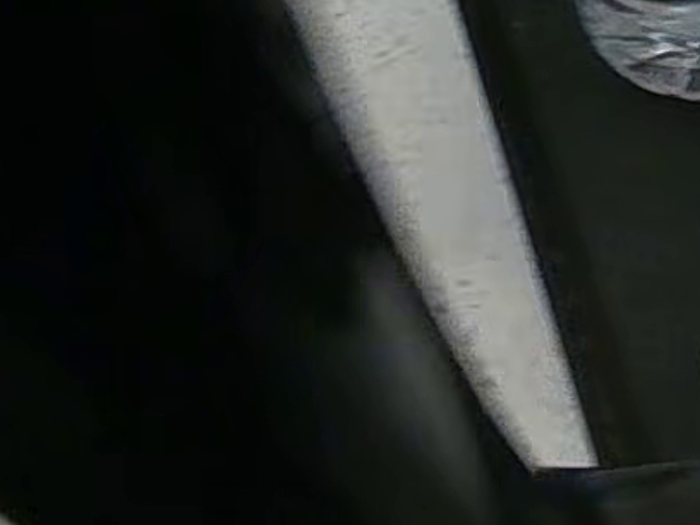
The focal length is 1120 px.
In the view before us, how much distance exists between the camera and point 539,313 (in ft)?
0.862

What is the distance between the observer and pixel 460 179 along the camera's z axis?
11.34 inches

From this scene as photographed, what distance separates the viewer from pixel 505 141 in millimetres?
285

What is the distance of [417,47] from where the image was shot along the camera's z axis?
1.029ft

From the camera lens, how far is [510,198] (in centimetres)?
27.8

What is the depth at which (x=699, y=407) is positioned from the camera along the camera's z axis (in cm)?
23.6

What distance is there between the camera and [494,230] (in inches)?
10.90

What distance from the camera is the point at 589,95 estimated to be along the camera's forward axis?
0.283 metres
